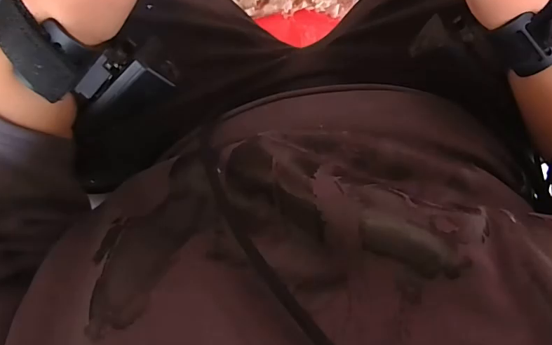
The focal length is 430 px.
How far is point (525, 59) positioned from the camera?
0.658ft

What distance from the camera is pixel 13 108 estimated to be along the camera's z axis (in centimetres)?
18.8

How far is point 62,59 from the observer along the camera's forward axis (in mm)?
183

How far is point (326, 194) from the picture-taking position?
192mm

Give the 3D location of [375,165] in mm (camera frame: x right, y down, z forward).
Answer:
(53, -4, 227)

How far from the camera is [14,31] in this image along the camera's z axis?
0.169m

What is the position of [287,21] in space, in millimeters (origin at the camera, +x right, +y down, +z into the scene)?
(13, -227, 627)

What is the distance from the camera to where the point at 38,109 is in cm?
19.8

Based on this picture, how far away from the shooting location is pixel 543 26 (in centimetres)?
18.3

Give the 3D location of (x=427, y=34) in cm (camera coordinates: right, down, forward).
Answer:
(9.3, -8.5, 24.7)

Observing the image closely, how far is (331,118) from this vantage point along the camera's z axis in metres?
0.250

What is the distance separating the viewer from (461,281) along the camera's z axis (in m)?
0.156
